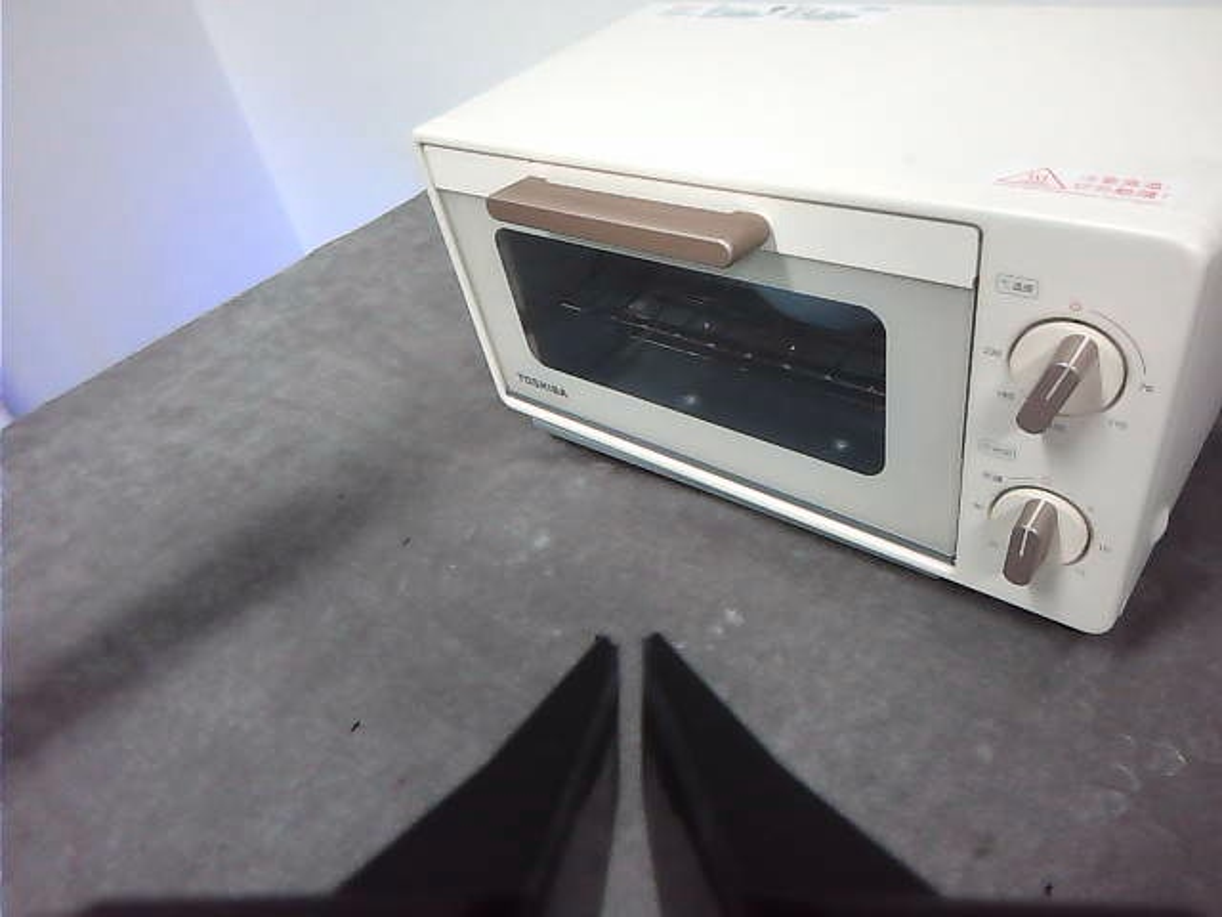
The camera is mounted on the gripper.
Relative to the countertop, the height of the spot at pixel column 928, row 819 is 0 mm.
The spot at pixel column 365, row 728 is 0 mm above the countertop.
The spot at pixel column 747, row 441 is 61 mm above the countertop.
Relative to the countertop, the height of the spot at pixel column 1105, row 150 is 206 mm.
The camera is 339 mm above the countertop.
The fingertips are 239 mm off the countertop.
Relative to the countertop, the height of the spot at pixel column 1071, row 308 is 177 mm.
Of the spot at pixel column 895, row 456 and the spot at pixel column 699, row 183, the spot at pixel column 699, row 183 is higher.
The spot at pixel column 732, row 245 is 188 mm above the countertop.
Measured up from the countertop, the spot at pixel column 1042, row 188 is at 206 mm.
